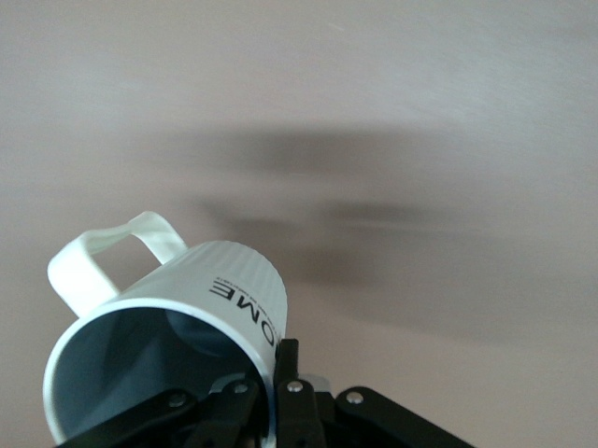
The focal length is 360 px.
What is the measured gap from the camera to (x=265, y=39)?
0.249m

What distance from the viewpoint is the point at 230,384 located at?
0.119 meters

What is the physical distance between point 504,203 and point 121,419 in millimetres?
245

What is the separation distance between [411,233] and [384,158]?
2.30 inches

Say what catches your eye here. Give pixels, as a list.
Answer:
- cup [177, 312]

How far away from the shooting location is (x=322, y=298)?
0.964 feet

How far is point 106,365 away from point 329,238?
171 millimetres

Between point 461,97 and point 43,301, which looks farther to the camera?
point 43,301

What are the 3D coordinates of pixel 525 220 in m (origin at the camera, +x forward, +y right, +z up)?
(0.242, 0.152, 0.003)

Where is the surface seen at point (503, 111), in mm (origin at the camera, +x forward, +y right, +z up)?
(228, 128, 72)

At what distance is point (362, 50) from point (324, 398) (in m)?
0.211

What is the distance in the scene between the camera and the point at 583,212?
0.764 ft

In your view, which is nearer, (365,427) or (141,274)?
(365,427)

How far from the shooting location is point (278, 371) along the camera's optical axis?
0.429 feet

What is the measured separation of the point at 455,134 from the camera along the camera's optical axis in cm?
23.8

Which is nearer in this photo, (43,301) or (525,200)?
(525,200)

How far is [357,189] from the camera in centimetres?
26.4

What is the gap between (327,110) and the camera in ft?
0.829
